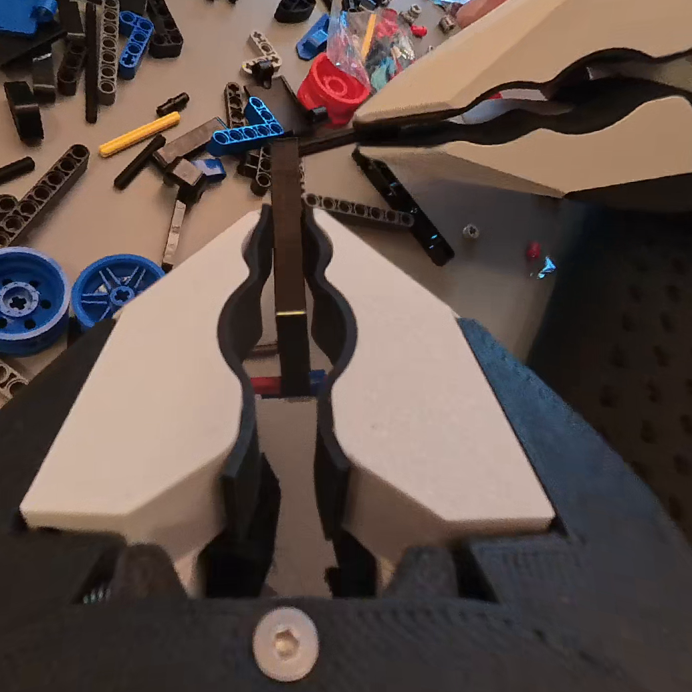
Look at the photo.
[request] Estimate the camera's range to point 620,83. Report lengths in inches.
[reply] Somewhere near 6.4 in.
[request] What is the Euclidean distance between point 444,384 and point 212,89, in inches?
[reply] Approximately 8.1 in.
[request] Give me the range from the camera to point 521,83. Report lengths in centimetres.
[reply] 14.1 cm from the camera.
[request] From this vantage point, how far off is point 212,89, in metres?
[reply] I'd say 0.231 m.
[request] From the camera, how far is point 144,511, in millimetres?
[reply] It's roughly 65 mm from the lens.
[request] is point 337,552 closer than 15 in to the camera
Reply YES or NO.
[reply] YES
